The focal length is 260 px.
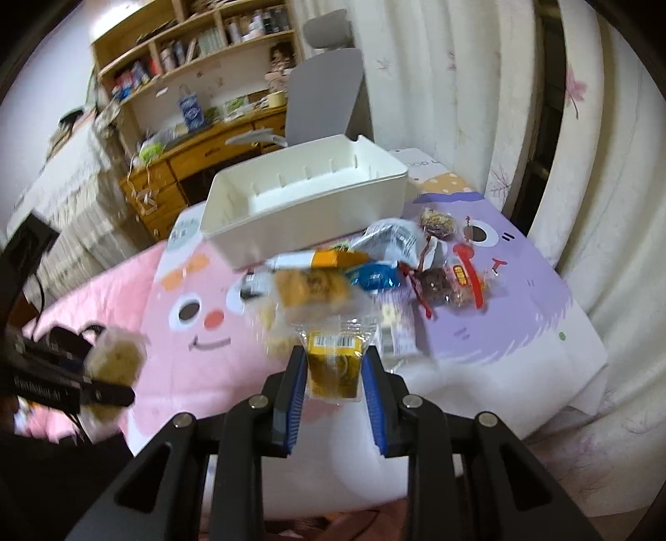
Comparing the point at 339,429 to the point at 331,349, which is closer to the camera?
the point at 331,349

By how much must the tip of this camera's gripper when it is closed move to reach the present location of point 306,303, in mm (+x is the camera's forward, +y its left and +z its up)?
(94, 25, 22)

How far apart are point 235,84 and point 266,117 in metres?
0.594

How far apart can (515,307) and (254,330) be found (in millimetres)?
328

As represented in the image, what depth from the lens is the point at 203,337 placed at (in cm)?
30.6

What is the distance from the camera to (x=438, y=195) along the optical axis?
16.63 inches

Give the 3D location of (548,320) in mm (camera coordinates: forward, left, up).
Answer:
(234, -269, -43)

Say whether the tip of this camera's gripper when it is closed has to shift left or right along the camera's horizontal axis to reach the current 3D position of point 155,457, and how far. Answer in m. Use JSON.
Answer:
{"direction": "left", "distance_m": 0.051}

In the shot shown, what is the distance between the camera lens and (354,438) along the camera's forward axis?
0.206 meters

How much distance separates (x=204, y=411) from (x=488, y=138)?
58.6 centimetres

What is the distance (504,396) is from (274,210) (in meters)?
0.343

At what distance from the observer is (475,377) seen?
0.219 metres

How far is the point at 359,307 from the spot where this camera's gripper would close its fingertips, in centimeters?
11.3

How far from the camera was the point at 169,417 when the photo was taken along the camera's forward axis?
23.5 cm

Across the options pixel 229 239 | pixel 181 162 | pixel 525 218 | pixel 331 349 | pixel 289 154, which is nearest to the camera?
pixel 331 349

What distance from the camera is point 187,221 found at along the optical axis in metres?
0.527

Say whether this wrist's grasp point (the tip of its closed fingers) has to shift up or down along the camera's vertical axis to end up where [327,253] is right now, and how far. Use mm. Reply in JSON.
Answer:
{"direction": "up", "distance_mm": 71}

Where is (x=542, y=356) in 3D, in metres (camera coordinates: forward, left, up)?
(0.210, -0.237, -0.080)

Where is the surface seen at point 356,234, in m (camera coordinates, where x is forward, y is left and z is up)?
(0.383, -0.034, 0.078)

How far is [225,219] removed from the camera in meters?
0.436

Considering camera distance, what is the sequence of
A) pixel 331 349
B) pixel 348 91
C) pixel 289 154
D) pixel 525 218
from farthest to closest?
pixel 348 91, pixel 289 154, pixel 525 218, pixel 331 349

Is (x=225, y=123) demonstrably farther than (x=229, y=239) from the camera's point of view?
Yes

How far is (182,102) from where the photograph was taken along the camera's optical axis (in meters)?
1.013

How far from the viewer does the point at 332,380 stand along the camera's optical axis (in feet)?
0.373

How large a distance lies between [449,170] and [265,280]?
45.3 cm

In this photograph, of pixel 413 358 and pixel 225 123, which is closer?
pixel 413 358

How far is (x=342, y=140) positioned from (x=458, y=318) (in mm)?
427
